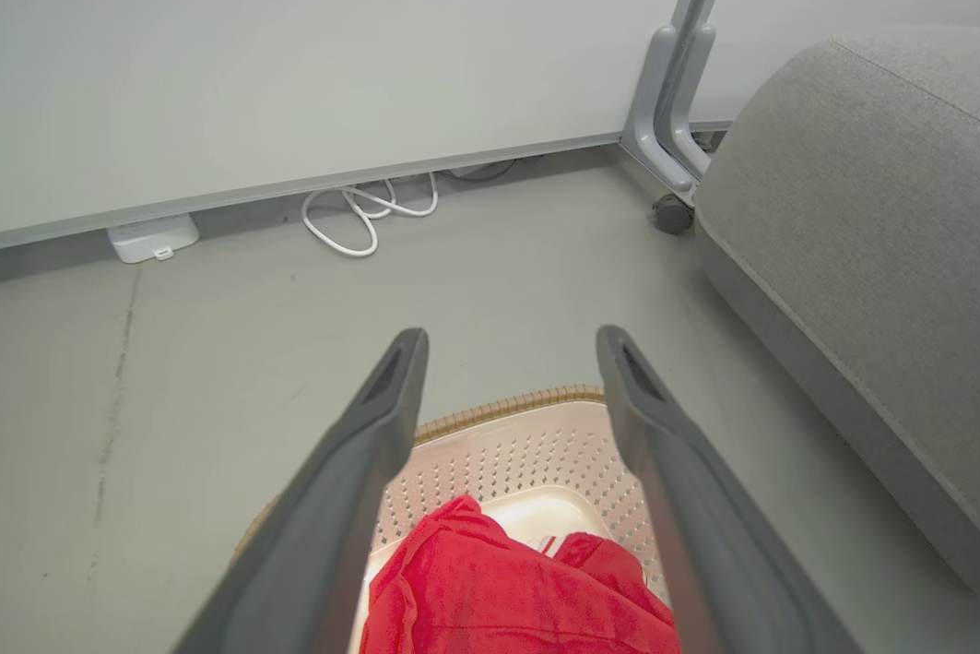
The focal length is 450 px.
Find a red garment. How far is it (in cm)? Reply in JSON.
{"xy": [471, 592], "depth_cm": 31.6}
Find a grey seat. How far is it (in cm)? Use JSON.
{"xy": [905, 231], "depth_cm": 34.6}
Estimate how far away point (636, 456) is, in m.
0.08
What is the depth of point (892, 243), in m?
0.36
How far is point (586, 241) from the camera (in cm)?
68.7
